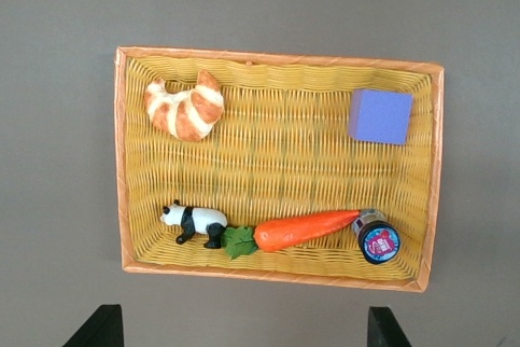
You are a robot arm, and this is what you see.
teleop here, will the basket fit between the pads at 5 inches open?
Answer:
No.
Estimate the actual length of the basket. Report lengths in inches. No need to be exact.
Answer:
16
Estimate the distance from the camera to the croissant. Report lengths in inches. No need to be exact.
Answer:
21
